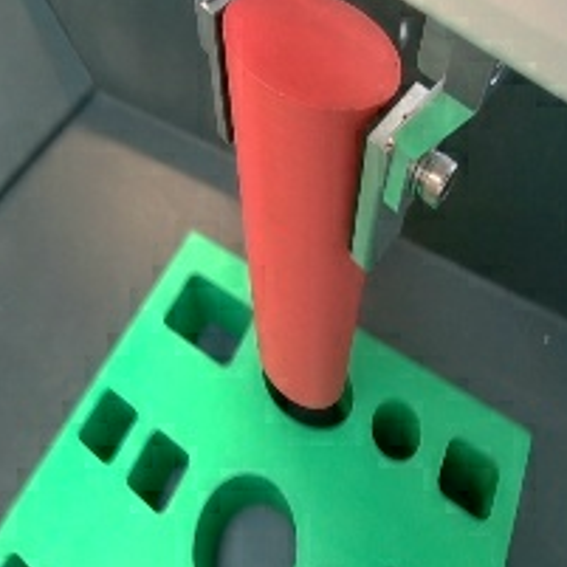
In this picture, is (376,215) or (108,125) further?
(108,125)

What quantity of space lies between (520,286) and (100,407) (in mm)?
296

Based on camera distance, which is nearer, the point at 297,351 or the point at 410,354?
the point at 297,351

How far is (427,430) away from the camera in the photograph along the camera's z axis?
0.794ft

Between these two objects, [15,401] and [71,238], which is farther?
[71,238]

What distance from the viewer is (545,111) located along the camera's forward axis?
24.3 cm

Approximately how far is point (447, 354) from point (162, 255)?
232 millimetres

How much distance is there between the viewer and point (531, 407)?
29.3cm

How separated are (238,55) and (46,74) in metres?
0.412

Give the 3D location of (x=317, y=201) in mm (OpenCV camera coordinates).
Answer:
(10, -19, 134)

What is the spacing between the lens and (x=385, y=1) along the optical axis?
250 millimetres

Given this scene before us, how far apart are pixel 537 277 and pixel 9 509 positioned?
0.378 metres

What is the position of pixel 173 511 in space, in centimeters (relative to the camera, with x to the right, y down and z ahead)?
(-5.8, 9.0, 23.4)

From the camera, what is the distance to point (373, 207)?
0.124 meters

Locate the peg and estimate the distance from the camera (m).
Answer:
[303,244], 0.146 m

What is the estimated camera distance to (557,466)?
27.6cm

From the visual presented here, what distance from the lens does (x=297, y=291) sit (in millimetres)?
162

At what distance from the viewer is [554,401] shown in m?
0.293

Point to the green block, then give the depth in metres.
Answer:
(69, 511), 0.238 metres
